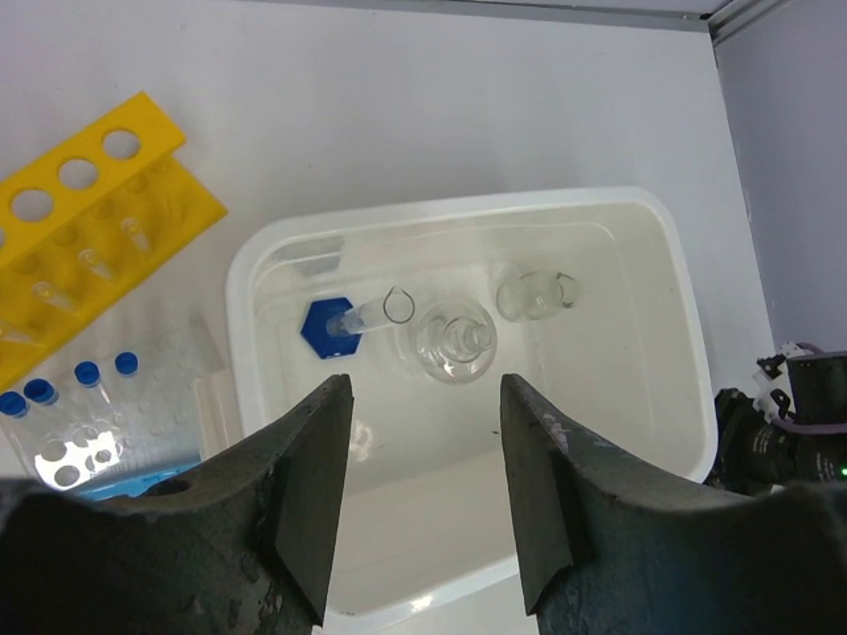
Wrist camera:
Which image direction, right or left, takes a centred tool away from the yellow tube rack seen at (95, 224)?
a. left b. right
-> b.
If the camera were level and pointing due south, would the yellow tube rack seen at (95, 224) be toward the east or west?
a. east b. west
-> a.
